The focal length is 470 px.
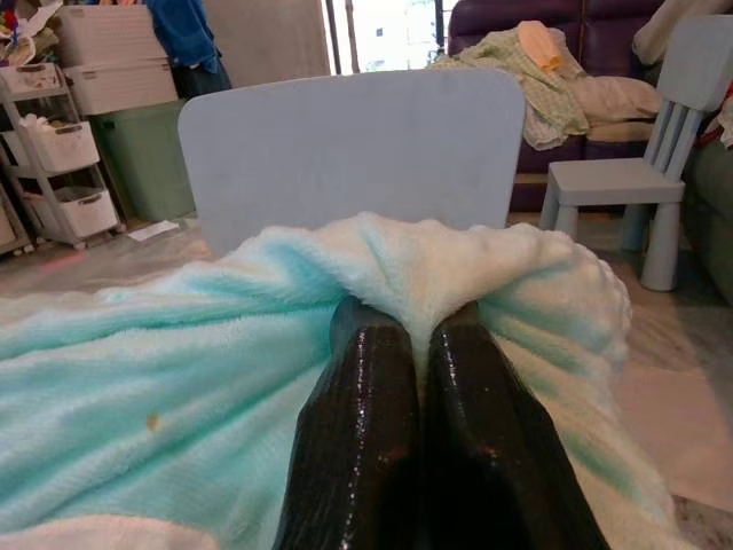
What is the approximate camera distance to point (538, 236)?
0.425ft

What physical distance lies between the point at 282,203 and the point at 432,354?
1.445 feet

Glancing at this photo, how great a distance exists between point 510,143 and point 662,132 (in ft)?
3.590

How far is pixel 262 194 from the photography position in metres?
0.500

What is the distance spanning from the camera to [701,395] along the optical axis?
883mm

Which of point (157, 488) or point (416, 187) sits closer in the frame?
point (157, 488)

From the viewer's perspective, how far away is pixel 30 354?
10.1 centimetres

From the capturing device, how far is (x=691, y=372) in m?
0.937

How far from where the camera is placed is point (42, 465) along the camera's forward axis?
0.088 meters

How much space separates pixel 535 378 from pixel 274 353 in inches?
2.44

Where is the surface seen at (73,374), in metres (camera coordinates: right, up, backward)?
(-0.061, -0.021, -0.096)

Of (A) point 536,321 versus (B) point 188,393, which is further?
(A) point 536,321

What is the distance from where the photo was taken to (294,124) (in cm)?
46.3

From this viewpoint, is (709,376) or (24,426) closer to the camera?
(24,426)

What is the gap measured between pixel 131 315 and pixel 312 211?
1.265 ft

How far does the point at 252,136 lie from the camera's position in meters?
0.483

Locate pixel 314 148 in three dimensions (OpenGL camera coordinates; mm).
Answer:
(-53, 122, -464)
